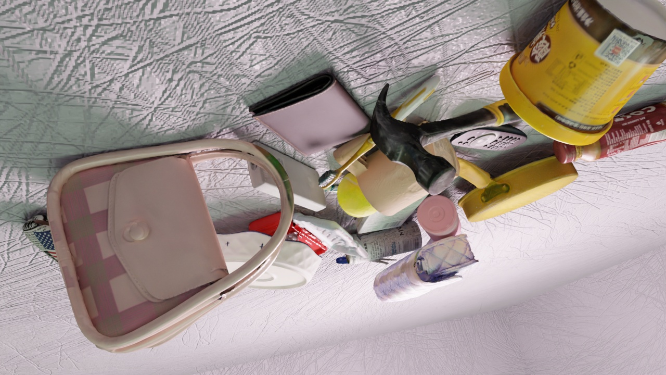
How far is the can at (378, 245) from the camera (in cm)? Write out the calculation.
Endpoints: (336, 258), (421, 238)
True size ≈ 16.9 cm
Apparent size = √((421 − 336)² + (258 − 238)²) = 87 px
Focal length ≈ 480 px
Depth = focal length × true size / apparent size = 480 × 16.9 / 87 = 93.2 cm
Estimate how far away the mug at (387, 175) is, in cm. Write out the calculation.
Endpoints: (335, 159), (455, 153)
True size ≈ 15.0 cm
Apparent size = √((455 − 335)² + (159 − 153)²) = 120 px
Depth = focal length × true size / apparent size = 480 × 15.0 / 120 = 60.0 cm
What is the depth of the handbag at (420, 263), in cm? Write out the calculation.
Endpoints: (373, 289), (471, 251)
True size ≈ 19.1 cm
Apparent size = √((471 − 373)² + (289 − 251)²) = 105 px
Depth = focal length × true size / apparent size = 480 × 19.1 / 105 = 87.3 cm
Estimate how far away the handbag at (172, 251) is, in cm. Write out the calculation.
Endpoints: (45, 208), (293, 208)
True size ≈ 25.2 cm
Apparent size = 293 − 45 = 248 px
Depth = focal length × true size / apparent size = 480 × 25.2 / 248 = 48.8 cm
